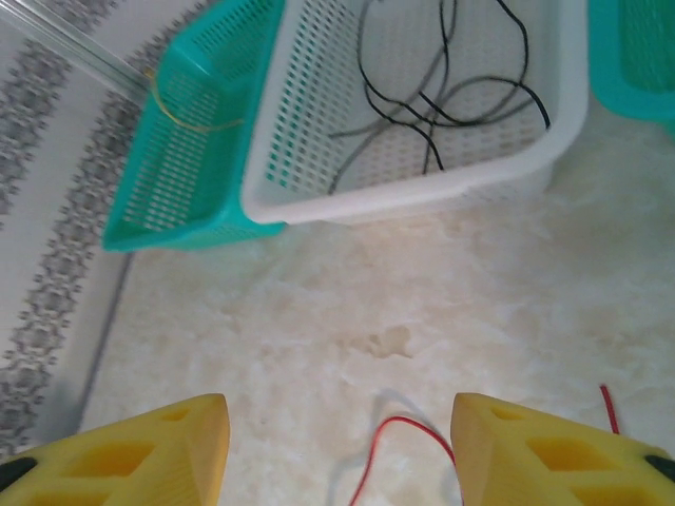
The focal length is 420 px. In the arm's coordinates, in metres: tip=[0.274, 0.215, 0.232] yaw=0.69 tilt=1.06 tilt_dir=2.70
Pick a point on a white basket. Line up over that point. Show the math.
White basket: at (502, 160)
Where the gripper would land: (560, 441)
Error right in the picture ≈ 0.024 m (as if seen from straight overhead; perspective puts the point's pixel left of the landing spot)
Error up in the picture ≈ 0.134 m
Picture right, in the arm's axes = (cos(yaw), sin(yaw)) = (cos(0.69), sin(0.69)) = (0.771, 0.637)
Picture up, in the arm's axes = (-sin(yaw), cos(yaw)) = (-0.637, 0.771)
Move = error right × picture right + error up × picture up = 0.024 × (0.771, 0.637) + 0.134 × (-0.637, 0.771) = (-0.067, 0.119) m
Target = tip + move = (0.274, 0.215) + (-0.067, 0.119) = (0.207, 0.334) m
Length of the move = √((-0.067)² + 0.119²) = 0.137 m
Already lined up (within 0.02 m)? 0.137 ≥ 0.02, so no
